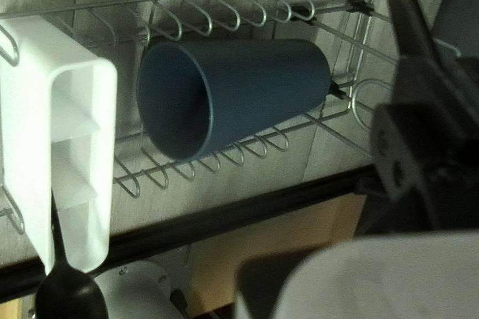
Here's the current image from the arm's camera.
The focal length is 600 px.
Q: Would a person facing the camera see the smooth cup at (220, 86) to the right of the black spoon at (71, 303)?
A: no
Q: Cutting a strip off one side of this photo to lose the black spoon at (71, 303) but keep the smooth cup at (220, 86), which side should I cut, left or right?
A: left
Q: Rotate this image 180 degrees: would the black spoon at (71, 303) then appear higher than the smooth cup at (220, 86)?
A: yes
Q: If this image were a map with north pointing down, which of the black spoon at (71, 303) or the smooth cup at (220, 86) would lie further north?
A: the black spoon
